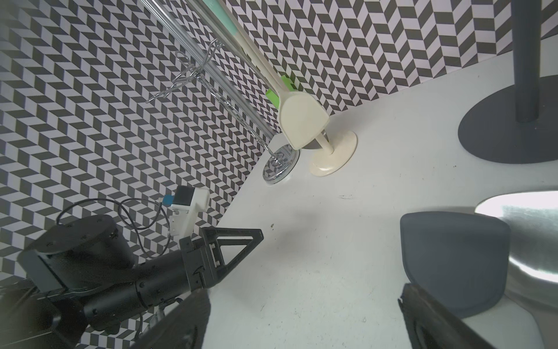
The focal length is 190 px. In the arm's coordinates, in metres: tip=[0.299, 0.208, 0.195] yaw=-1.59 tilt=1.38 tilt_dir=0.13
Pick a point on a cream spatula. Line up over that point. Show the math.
Cream spatula: pixel (303, 121)
Going straight down, the gripper lands: below the image
Gap right in the image ≈ -0.029 m
Gap up in the image ≈ 0.362 m
Image right, in the arm's axes = (cos(yaw), sin(yaw)) = (cos(-1.59), sin(-1.59)) = (-0.019, -1.000)
Image up, in the arm's axes = (-sin(yaw), cos(yaw)) = (1.000, -0.019)
Move = gap right × image right + gap up × image up = -0.029 × (-0.019, -1.000) + 0.362 × (1.000, -0.019) = (0.363, 0.022) m
New position = tip + move = (0.299, 0.208) + (0.363, 0.022) = (0.662, 0.230) m
Distance to move = √(0.363² + 0.022²) = 0.364 m
Lined up before moving (within 0.02 m)? 0.364 ≥ 0.02, so no
